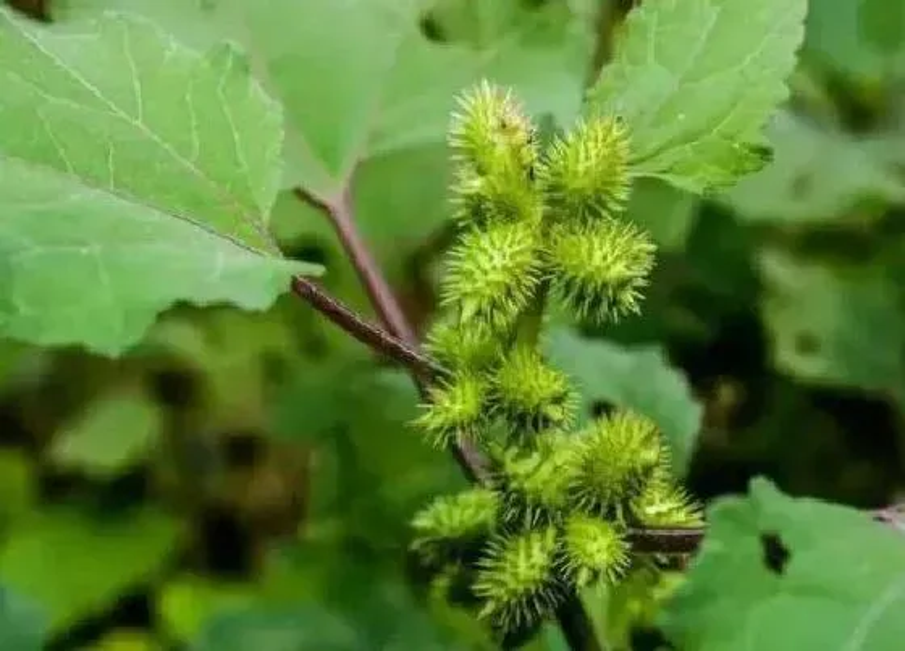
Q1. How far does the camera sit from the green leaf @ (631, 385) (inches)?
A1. Around 19.7 in

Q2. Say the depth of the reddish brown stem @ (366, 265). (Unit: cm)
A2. Around 43.7 cm

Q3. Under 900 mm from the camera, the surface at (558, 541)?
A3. Yep

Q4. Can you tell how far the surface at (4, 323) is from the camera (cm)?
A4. Around 36.2 cm

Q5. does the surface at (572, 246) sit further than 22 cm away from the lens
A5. Yep

